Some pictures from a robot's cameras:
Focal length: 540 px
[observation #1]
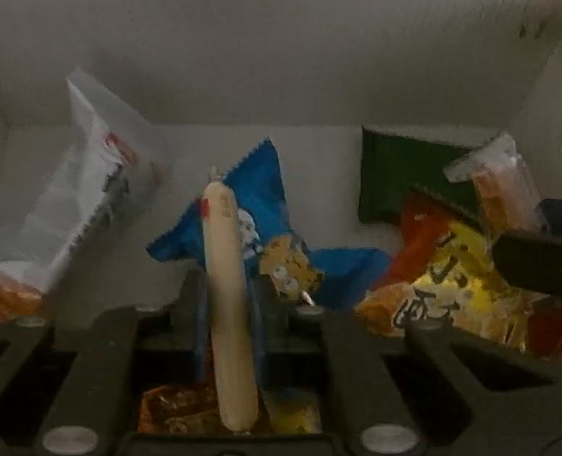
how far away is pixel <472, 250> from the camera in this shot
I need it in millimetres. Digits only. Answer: 188
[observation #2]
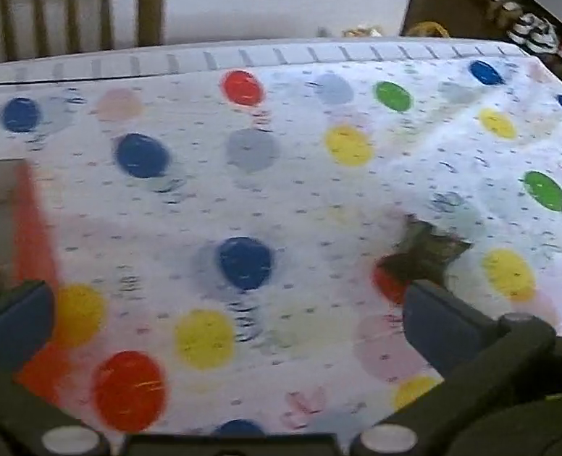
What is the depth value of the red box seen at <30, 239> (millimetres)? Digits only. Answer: 242
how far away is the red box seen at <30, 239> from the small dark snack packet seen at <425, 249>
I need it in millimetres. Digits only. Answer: 250
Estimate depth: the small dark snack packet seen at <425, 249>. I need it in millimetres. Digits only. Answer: 362
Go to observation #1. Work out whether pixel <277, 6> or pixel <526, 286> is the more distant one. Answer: pixel <277, 6>
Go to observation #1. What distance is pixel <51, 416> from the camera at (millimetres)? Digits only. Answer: 65
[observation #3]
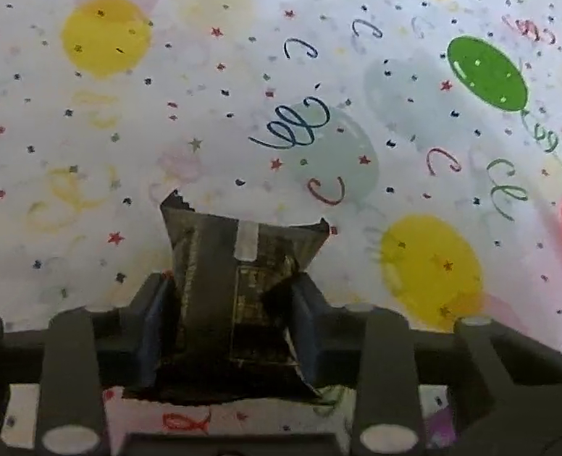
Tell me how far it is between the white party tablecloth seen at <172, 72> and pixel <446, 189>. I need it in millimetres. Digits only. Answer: 129
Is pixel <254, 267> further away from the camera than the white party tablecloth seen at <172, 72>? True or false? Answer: False.
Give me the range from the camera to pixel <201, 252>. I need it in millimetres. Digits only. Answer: 135
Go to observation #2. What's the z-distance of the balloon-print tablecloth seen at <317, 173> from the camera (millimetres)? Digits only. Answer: 436
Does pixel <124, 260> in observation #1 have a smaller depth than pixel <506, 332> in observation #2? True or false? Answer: False.
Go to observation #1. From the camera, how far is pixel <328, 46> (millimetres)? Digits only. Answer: 221
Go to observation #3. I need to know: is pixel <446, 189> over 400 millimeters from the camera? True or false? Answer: False.
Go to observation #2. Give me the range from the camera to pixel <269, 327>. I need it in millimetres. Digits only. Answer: 340
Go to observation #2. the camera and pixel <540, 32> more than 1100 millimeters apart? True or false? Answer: True.
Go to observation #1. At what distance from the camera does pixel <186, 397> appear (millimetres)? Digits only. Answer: 160
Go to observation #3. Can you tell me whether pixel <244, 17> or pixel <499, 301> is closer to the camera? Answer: pixel <499, 301>
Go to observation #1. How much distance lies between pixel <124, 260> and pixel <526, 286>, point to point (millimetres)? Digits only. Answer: 163
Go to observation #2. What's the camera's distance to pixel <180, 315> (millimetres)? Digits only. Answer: 336
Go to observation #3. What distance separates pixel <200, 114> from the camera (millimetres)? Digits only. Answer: 219
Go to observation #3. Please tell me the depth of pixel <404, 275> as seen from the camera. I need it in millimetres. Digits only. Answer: 203
